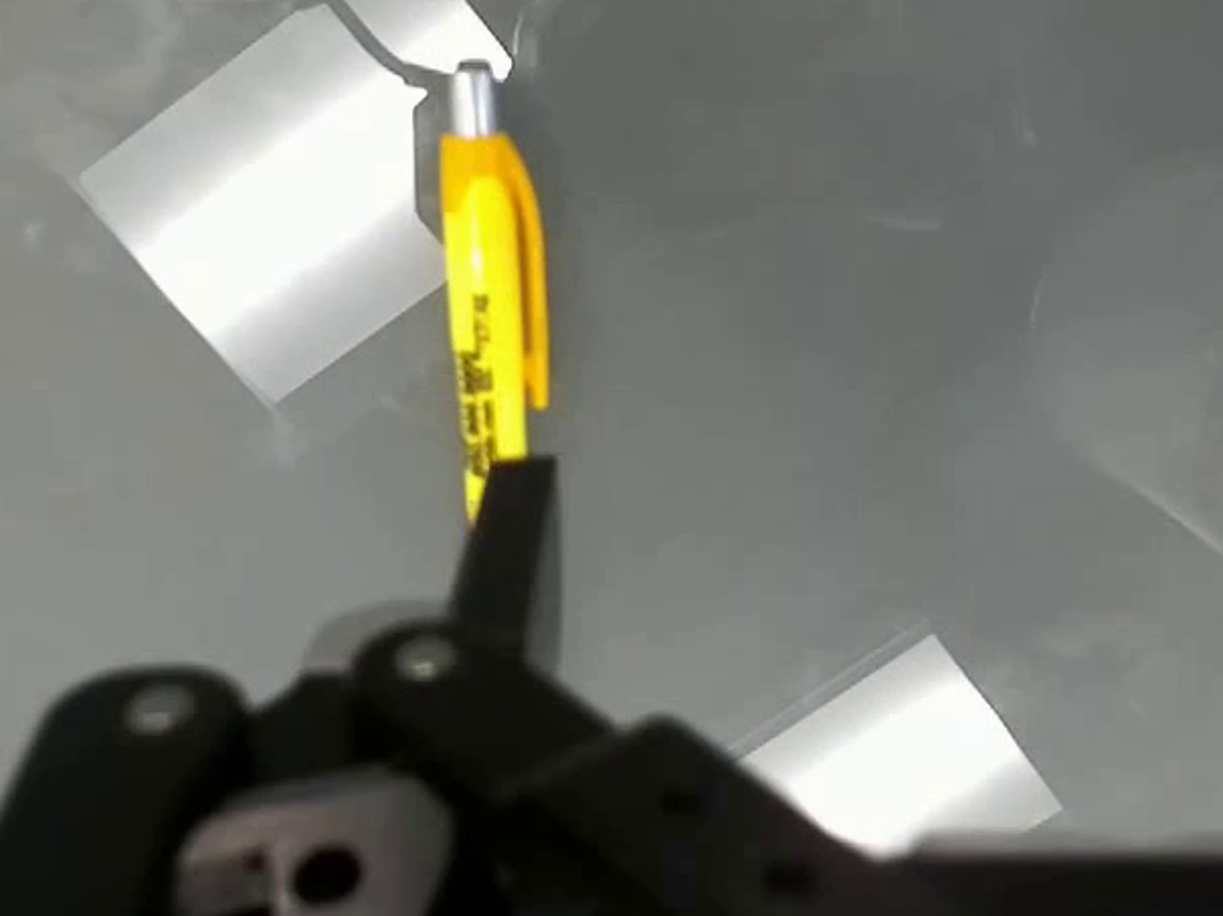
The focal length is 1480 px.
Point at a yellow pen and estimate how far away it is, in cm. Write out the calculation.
Position in the image: (488, 203)
Opposite edges: (446, 292), (545, 285)
Apparent size = sqrt((545 - 446)**2 + (292 - 285)**2) = 99 px
True size ~ 1.6 cm
Distance from the camera = focal length * true size / apparent size = 1480 * 1.6 / 99 = 23.9 cm
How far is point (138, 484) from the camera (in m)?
0.246
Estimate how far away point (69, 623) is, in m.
0.254
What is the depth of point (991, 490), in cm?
25.8
